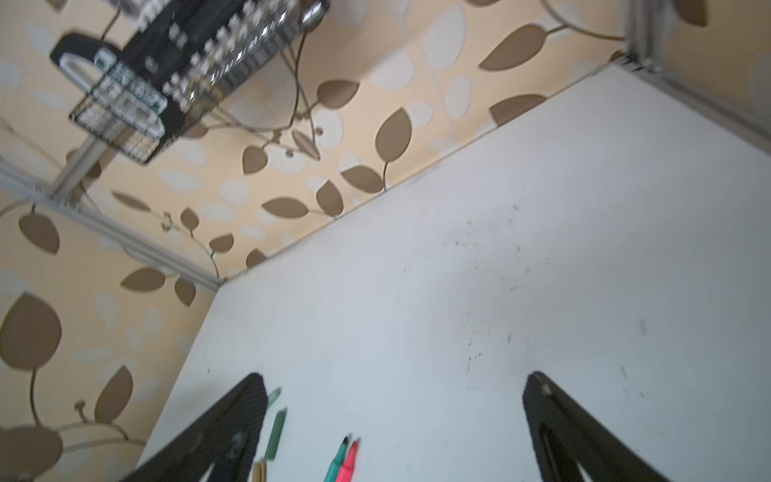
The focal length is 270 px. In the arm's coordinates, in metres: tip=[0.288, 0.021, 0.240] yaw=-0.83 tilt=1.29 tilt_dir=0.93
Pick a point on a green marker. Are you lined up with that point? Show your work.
Green marker: at (335, 464)
Spot straight below the gripper: (542, 468)
Gap right in the image ≈ -0.234 m
Gap up in the image ≈ 0.012 m
Image right, in the arm's axes = (cos(yaw), sin(yaw)) = (cos(-0.83), sin(-0.83)) = (0.675, -0.738)
Image up, in the arm's axes = (-sin(yaw), cos(yaw)) = (0.738, 0.675)
Move = gap right × image right + gap up × image up = -0.234 × (0.675, -0.738) + 0.012 × (0.738, 0.675) = (-0.149, 0.181) m
New position = tip + move = (0.288, 0.021) + (-0.149, 0.181) = (0.139, 0.202) m
Length of the move = √((-0.149)² + 0.181²) = 0.234 m
Lined up (within 0.02 m)? 0.234 ≥ 0.02, so no
